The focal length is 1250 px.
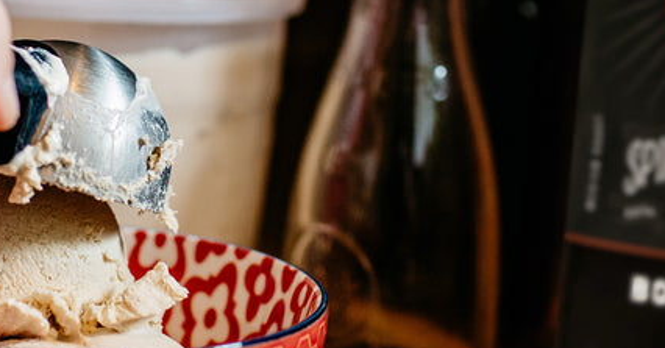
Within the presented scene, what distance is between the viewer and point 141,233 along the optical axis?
23.4 inches

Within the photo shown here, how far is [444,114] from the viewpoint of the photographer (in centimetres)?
70

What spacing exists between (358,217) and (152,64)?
14 centimetres

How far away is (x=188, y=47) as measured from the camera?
0.70 metres

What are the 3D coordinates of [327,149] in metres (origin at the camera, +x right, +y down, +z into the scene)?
(0.00, -0.01, 0.71)

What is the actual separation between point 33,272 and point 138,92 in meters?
0.08

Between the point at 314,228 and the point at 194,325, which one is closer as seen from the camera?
the point at 194,325

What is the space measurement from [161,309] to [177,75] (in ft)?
0.70

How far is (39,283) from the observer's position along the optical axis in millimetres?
493

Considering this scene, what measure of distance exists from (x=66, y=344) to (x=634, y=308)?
35 cm

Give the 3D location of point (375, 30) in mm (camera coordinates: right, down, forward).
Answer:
(23, -79, 700)

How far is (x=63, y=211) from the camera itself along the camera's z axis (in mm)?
504

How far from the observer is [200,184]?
733 millimetres

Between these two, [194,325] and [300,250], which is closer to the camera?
[194,325]

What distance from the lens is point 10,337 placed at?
1.57ft

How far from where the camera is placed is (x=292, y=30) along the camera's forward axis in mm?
998

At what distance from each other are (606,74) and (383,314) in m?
0.18

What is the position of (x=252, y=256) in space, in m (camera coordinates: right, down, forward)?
(-0.04, 0.04, 0.57)

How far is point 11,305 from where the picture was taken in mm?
469

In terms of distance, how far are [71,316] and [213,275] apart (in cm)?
11
